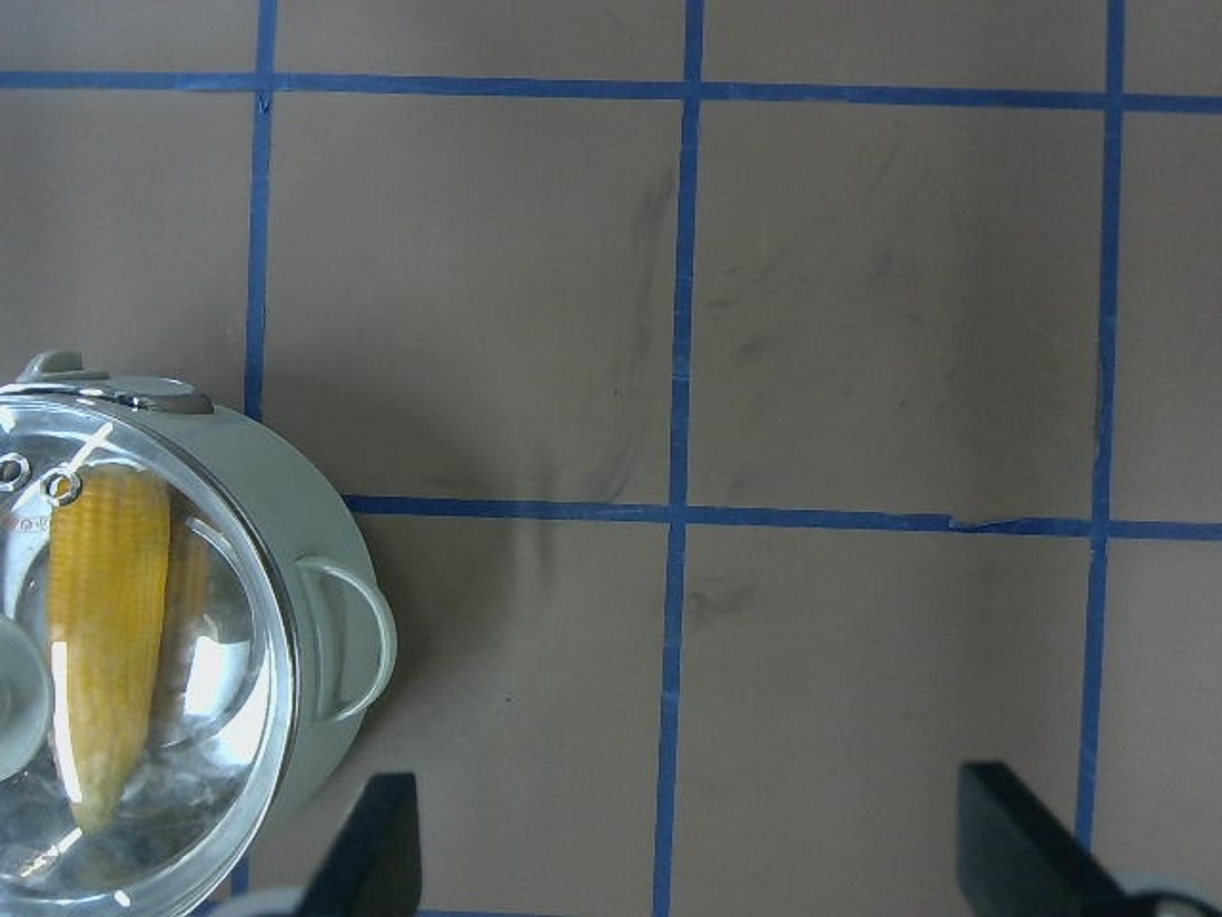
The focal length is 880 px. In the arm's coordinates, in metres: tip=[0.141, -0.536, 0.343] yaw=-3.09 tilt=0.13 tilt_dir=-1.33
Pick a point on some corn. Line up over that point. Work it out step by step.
Corn: pixel (111, 533)
Where the gripper would land: (655, 580)
Gap right in the image ≈ -0.253 m
Gap up in the image ≈ 0.036 m
Image right, in the arm's axes = (cos(yaw), sin(yaw)) = (cos(-3.09), sin(-3.09)) = (-0.999, -0.052)
Image up, in the arm's axes = (-sin(yaw), cos(yaw)) = (0.052, -0.999)
Move = gap right × image right + gap up × image up = -0.253 × (-0.999, -0.052) + 0.036 × (0.052, -0.999) = (0.255, -0.023) m
New position = tip + move = (0.141, -0.536) + (0.255, -0.023) = (0.396, -0.559) m
Distance to move = √(0.255² + (-0.023)²) = 0.256 m
Lined up to begin with (within 0.02 m)? 0.256 ≥ 0.02, so no
